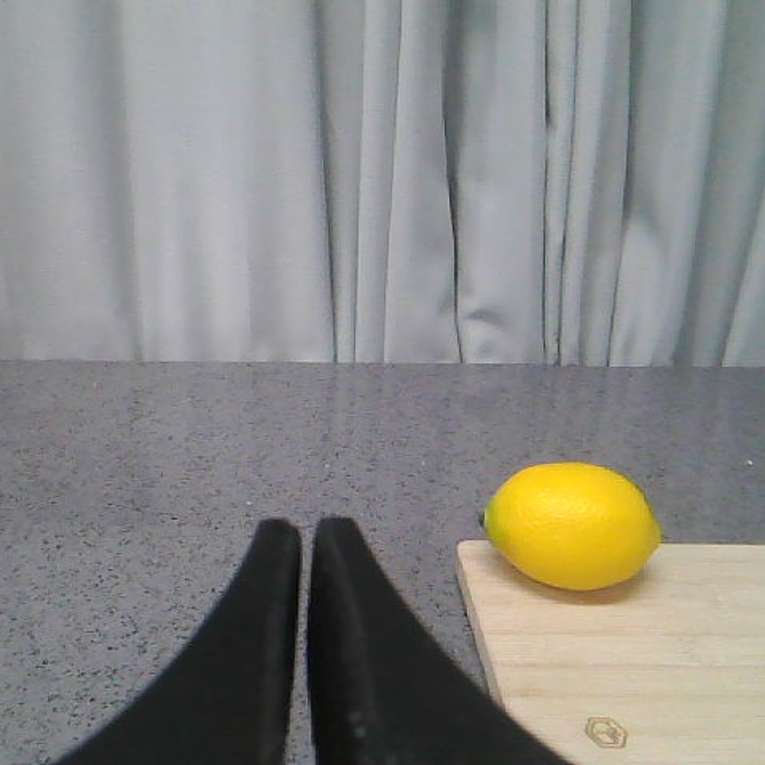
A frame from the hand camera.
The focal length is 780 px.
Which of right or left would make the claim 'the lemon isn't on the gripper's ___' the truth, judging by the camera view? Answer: Left.
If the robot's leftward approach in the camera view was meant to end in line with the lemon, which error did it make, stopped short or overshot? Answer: Overshot.
